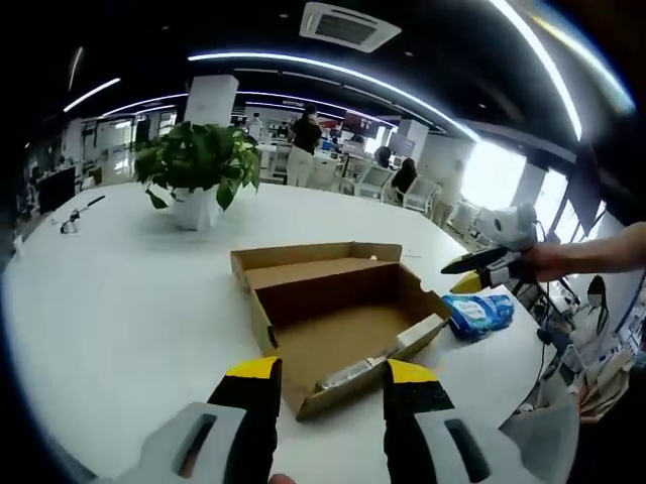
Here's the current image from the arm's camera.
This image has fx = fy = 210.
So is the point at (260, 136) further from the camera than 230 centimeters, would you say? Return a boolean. true
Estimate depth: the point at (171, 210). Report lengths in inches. Roughly 21.7 inches.
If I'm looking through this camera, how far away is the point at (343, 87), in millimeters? It's 3684 millimeters away.
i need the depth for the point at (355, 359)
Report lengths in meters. Maybe 0.302 meters.
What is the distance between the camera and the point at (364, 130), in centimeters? It's 280.7 centimeters away.
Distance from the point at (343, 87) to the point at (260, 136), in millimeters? Just about 2358 millimeters.
